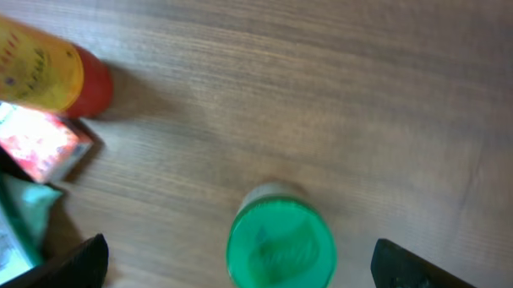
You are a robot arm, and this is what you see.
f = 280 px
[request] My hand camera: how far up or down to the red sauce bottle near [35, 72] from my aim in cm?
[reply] 4.6 up
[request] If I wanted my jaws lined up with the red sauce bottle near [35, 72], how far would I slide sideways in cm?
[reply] 12.9 to the left
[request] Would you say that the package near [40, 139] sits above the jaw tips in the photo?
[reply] Yes
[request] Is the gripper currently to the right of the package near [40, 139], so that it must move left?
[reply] Yes
